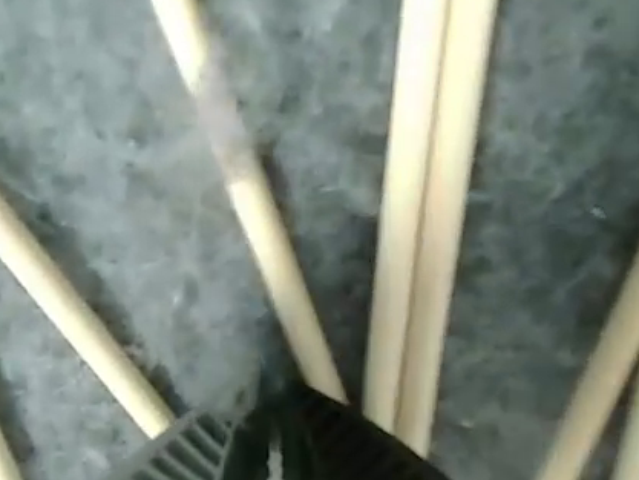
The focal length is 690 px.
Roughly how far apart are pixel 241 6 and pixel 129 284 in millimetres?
46

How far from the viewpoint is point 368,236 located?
10.8cm

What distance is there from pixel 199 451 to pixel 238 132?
0.049m

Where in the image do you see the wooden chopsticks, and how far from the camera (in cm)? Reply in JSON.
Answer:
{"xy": [429, 149], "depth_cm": 9.9}

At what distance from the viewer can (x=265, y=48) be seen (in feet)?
0.318

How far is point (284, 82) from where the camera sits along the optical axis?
0.099m

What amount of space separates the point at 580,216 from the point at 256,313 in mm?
53

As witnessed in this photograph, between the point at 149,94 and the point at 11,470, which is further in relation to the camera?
the point at 11,470

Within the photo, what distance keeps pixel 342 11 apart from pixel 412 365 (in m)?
0.057

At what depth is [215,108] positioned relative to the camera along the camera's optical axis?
0.326ft

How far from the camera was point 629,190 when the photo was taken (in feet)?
0.345

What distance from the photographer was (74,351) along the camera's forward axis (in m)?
0.117

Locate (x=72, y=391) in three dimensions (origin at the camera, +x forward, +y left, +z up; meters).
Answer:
(0.120, 0.043, -0.027)

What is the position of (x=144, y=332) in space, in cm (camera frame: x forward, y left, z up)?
(11.5, 2.9, -1.5)

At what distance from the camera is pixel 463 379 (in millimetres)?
119

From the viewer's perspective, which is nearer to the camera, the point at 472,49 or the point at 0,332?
the point at 472,49

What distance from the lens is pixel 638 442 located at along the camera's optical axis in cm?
11.8
